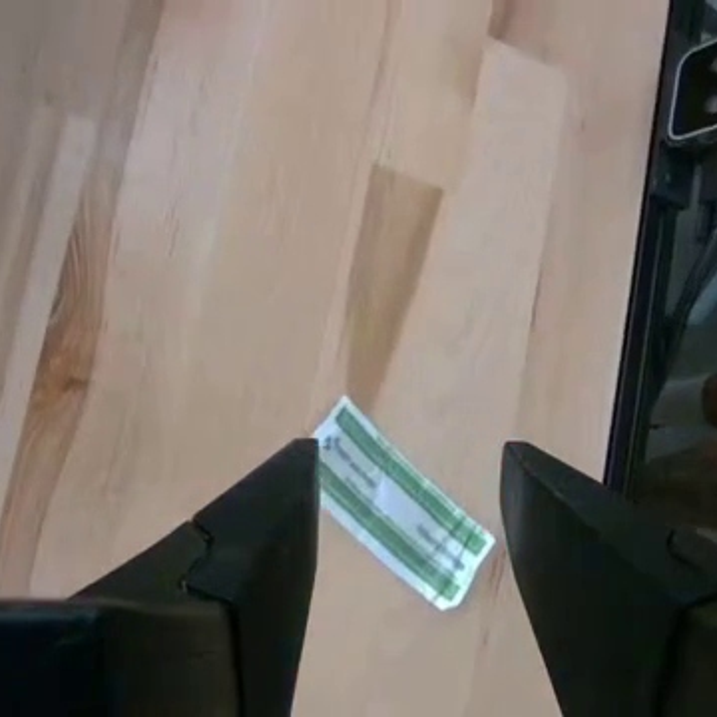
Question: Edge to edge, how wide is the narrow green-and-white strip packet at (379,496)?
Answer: 0.034 m

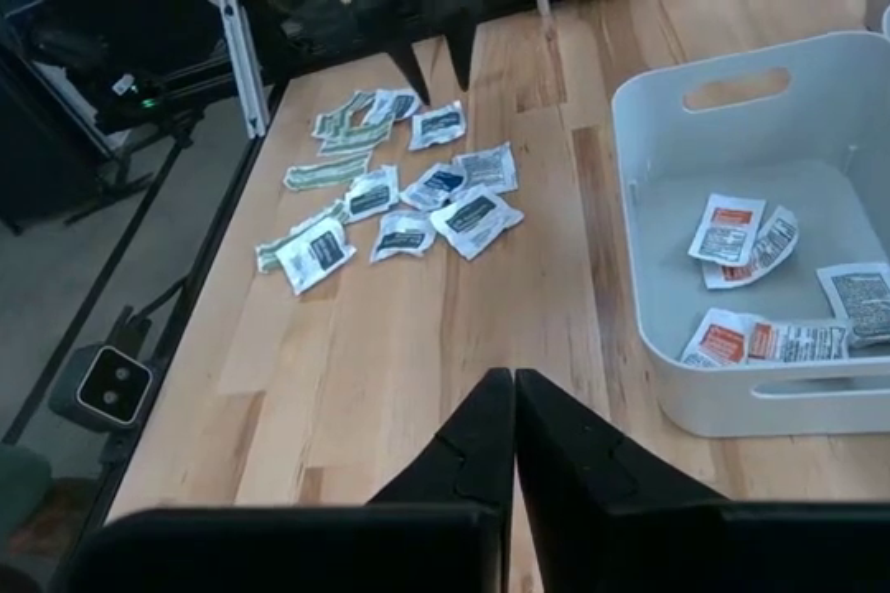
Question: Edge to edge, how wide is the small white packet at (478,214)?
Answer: 0.051 m

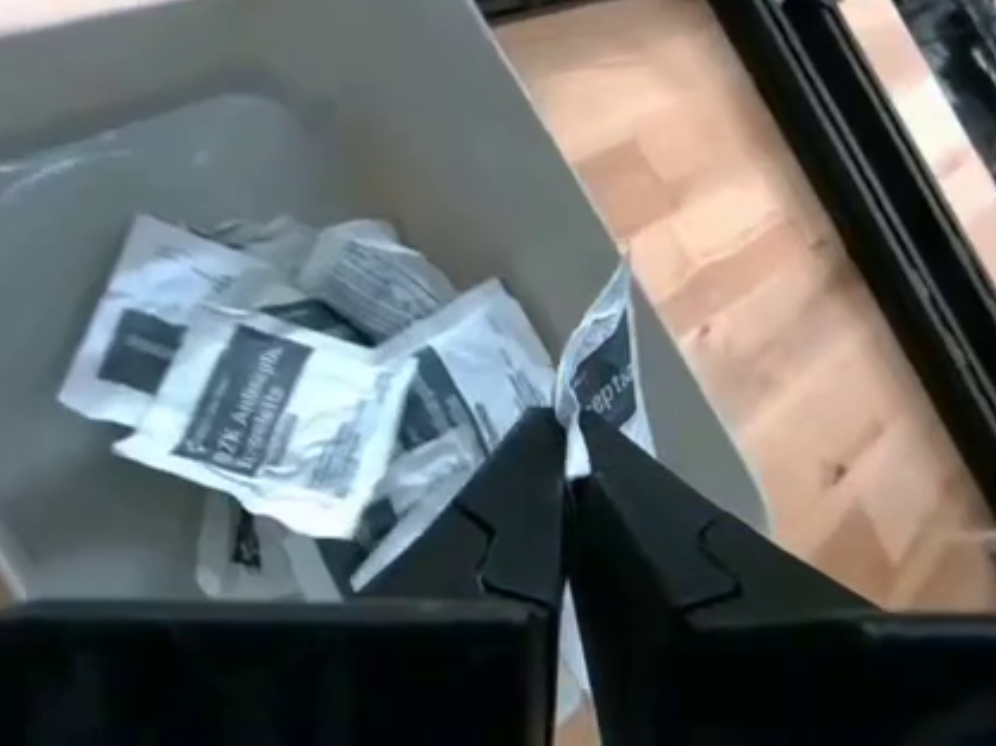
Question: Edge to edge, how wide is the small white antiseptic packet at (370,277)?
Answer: 0.024 m

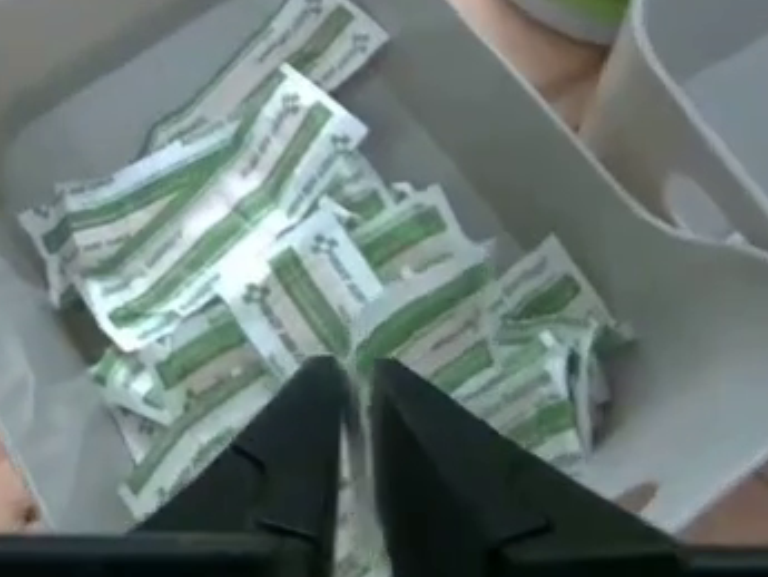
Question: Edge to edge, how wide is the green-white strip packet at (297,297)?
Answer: 0.033 m

